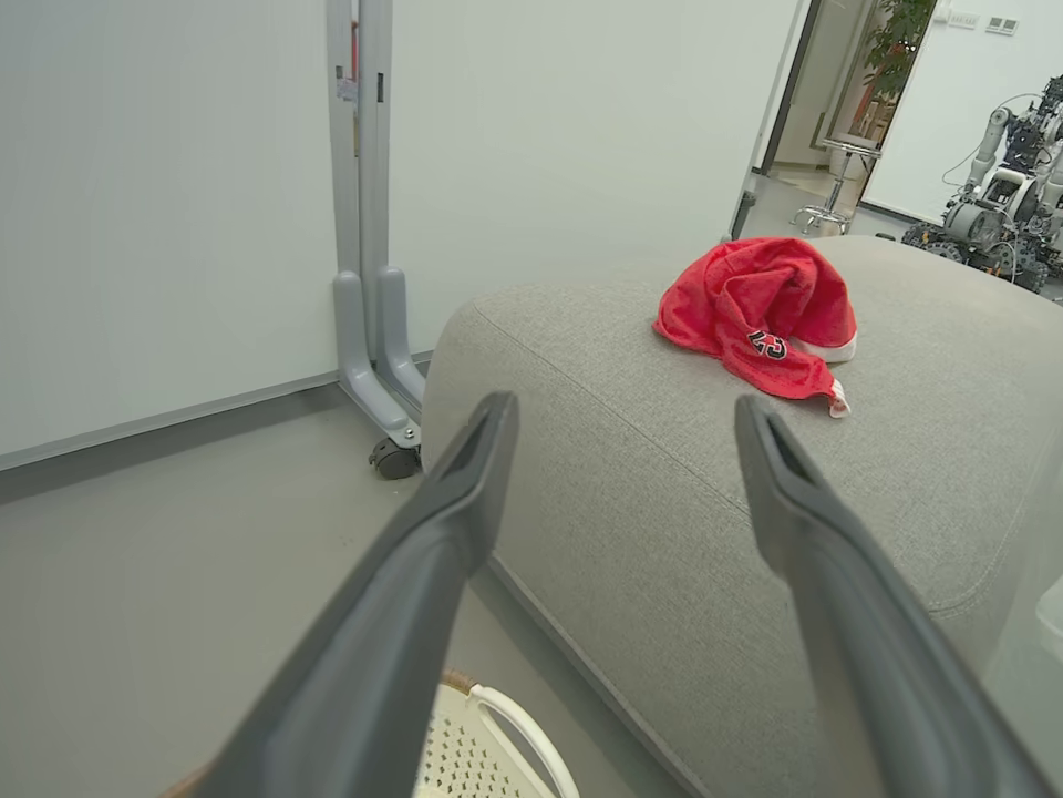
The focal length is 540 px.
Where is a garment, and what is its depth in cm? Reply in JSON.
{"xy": [755, 306], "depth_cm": 44.2}
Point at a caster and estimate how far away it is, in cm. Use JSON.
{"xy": [395, 461], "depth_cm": 76.6}
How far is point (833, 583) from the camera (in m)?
0.07
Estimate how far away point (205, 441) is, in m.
0.75
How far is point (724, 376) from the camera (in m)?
0.46
